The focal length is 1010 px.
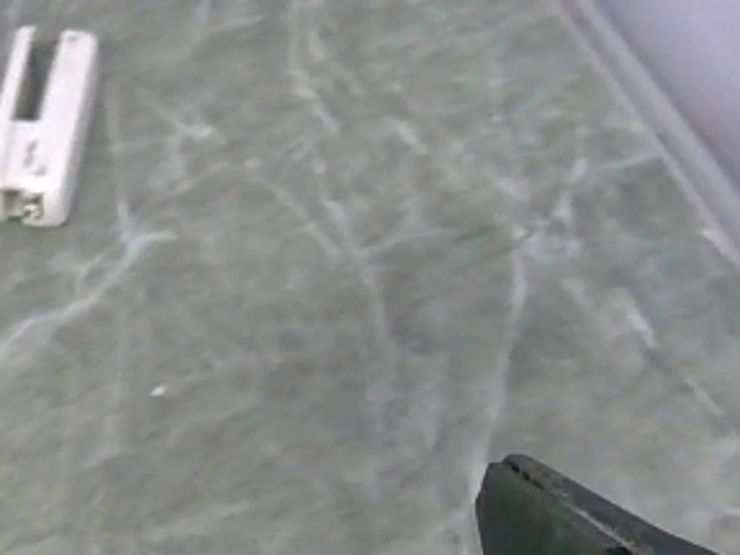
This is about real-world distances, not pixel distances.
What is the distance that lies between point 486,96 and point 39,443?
10.93 inches

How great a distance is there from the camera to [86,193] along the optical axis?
0.45m

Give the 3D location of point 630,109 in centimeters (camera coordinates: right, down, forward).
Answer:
(12.6, -8.2, 52.8)

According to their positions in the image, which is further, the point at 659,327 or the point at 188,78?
the point at 188,78

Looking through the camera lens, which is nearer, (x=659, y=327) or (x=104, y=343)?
(x=104, y=343)

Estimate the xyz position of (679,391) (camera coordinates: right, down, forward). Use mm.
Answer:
(126, 48, 437)

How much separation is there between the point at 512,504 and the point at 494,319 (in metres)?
0.31

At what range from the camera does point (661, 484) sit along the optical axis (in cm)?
41.2

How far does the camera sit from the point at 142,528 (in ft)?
1.21

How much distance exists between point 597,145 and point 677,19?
4.31 inches

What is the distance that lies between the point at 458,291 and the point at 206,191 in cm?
12.2

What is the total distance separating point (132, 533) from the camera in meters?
0.36

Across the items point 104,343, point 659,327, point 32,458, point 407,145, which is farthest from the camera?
point 407,145

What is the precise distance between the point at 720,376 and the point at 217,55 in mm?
278

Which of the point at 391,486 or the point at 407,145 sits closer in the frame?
the point at 391,486

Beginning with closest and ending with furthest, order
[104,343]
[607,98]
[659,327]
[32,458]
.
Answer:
[32,458], [104,343], [659,327], [607,98]

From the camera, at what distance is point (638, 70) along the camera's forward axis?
54.7cm

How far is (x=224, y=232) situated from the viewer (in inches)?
17.73

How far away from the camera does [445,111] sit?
510mm

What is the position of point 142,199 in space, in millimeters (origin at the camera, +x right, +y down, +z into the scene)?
(-104, -36, 454)

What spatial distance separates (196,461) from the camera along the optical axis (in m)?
0.39

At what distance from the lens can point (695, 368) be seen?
0.45 metres

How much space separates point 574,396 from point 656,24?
0.821ft
